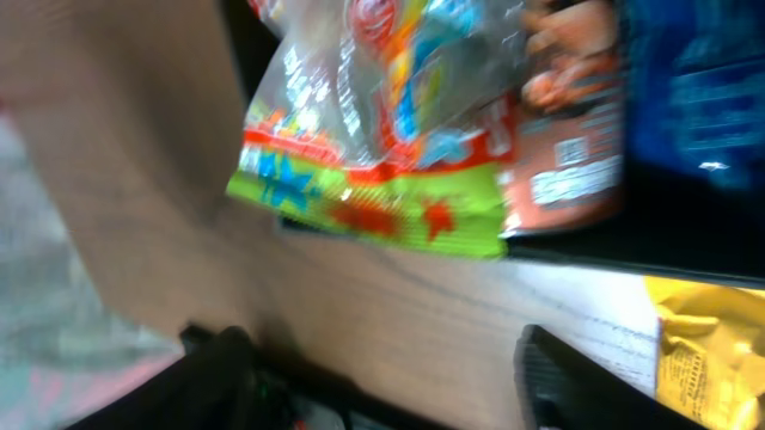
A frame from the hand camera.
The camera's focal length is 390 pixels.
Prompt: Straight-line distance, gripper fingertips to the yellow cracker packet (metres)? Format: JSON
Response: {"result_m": 0.147}

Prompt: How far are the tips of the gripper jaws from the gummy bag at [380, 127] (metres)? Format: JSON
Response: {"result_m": 0.076}

